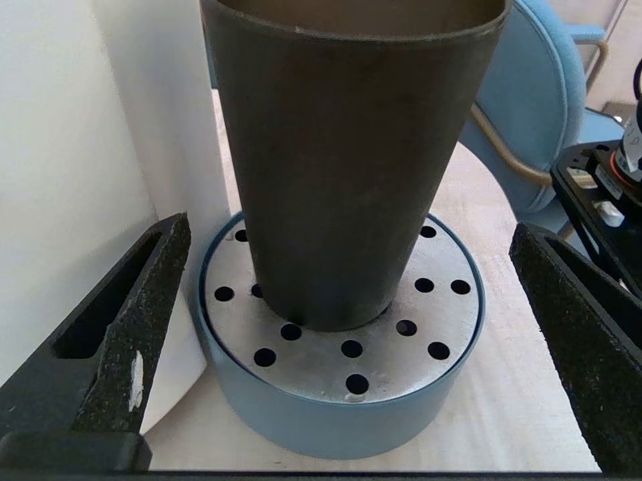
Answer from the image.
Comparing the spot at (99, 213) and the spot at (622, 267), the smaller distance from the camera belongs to the spot at (99, 213).
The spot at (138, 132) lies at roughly 12.2 cm from the camera.
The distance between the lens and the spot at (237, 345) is 16.5 cm.
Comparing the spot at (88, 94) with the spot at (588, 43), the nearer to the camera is the spot at (88, 94).
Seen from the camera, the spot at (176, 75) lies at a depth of 14.5 cm.
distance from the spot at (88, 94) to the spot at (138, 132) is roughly 2.2 cm
